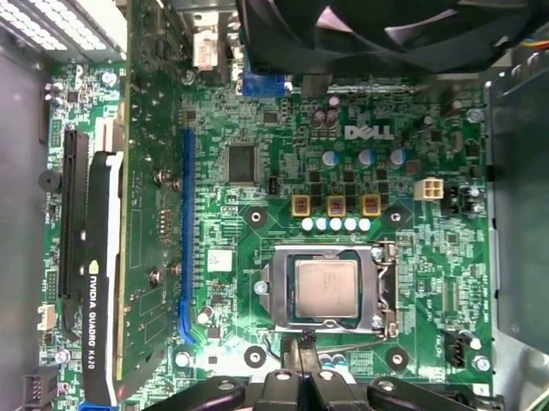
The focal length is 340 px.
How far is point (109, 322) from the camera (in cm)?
11.4
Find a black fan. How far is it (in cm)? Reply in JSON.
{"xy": [352, 38], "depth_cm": 12.6}
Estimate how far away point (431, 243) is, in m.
0.182
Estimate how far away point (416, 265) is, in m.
0.181
